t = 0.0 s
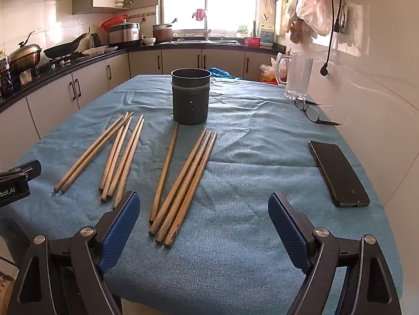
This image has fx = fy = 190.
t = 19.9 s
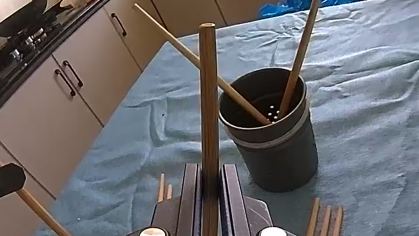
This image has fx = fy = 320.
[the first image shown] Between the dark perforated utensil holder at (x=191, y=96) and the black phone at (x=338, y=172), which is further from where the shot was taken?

the dark perforated utensil holder

